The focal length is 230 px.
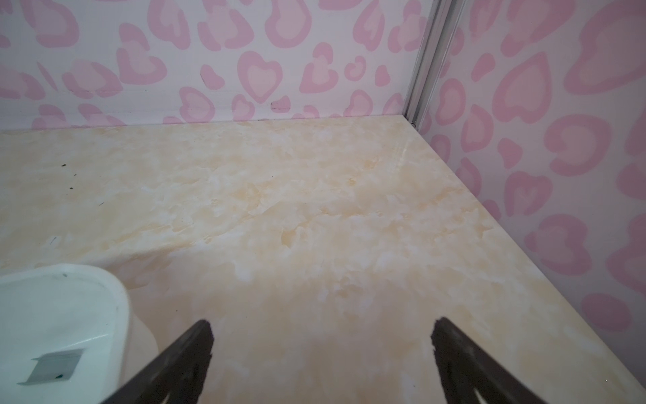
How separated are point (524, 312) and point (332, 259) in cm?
16.8

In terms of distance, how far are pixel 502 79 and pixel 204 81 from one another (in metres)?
0.44

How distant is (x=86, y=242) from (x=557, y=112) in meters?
0.50

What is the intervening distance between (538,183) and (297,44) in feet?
1.25

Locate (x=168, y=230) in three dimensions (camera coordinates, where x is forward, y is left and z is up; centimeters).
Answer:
(22.9, 15.5, -2.7)

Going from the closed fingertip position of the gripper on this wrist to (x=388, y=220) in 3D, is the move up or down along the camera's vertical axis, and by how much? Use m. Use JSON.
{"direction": "up", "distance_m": 0.031}

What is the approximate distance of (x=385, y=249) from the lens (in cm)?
22.8

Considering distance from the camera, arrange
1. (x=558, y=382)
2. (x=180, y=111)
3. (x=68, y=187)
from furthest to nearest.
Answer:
(x=180, y=111)
(x=68, y=187)
(x=558, y=382)

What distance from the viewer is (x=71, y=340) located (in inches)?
6.05

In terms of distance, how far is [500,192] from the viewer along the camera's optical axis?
31.7cm

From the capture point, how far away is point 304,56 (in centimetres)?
37.7

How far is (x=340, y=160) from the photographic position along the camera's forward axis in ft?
1.07

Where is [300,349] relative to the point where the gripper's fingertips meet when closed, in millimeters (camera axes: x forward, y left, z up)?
(66, 13, -47)

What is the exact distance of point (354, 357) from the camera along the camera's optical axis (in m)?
0.16

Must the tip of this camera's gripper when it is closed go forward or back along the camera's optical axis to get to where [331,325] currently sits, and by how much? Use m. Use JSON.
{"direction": "forward", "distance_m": 0.079}

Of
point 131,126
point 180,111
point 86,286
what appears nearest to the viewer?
point 86,286

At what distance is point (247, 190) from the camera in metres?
0.28

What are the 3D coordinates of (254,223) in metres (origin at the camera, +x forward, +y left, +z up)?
(0.241, 0.071, -0.022)

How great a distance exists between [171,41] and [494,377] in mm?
465

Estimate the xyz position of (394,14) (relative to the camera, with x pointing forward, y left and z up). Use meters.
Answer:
(0.362, -0.117, 0.282)

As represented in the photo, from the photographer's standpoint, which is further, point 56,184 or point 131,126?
point 131,126

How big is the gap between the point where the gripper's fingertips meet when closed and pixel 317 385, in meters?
0.08

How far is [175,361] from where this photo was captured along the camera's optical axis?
0.07 metres

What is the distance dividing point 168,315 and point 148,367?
0.12 meters

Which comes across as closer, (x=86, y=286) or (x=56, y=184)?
(x=86, y=286)

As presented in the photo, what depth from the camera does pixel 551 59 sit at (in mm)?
249

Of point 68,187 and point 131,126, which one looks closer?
point 68,187
